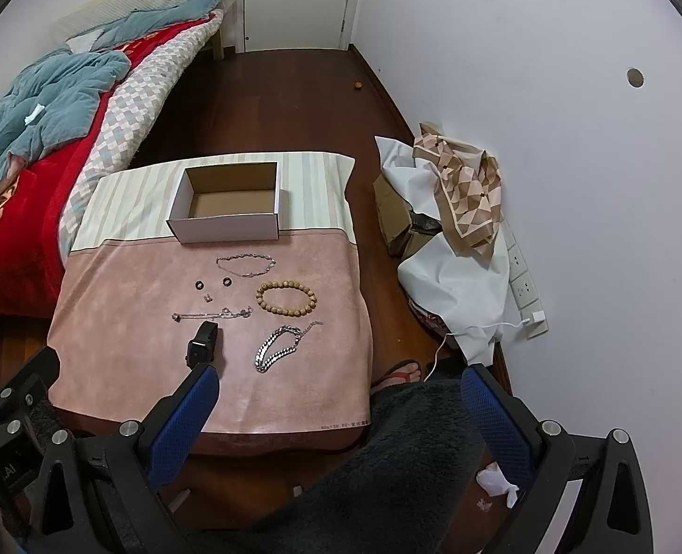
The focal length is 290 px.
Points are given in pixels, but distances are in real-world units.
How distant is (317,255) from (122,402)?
404mm

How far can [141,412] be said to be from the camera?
0.317m

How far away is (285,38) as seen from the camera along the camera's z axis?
5.678 feet

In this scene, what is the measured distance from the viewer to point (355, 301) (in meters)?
0.456

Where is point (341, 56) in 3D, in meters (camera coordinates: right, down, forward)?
(0.009, -1.794, 1.841)

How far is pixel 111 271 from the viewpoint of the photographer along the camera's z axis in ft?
1.317

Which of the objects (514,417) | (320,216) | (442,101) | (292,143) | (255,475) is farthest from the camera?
(292,143)

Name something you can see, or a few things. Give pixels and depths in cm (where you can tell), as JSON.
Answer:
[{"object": "dark fuzzy garment", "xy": [389, 457], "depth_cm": 28.5}, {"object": "patterned scarf", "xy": [464, 194], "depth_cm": 78.9}, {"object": "wooden bead bracelet", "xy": [286, 298]}, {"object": "thick silver chain", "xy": [281, 341]}, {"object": "empty open cardboard box", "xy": [229, 211]}, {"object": "black watch", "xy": [201, 341], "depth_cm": 34.0}]

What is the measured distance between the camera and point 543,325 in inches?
25.50

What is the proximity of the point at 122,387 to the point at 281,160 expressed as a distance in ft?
1.720

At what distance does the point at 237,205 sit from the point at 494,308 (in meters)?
0.713

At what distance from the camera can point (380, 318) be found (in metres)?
0.919

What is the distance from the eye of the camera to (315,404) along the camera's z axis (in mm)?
371

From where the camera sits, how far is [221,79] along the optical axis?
1.497 m

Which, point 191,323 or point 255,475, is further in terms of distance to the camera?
point 255,475

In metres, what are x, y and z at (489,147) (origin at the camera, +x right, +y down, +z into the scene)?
(0.475, -0.417, 0.770)

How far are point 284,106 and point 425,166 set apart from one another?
95.2cm

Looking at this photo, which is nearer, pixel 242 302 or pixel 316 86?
pixel 242 302
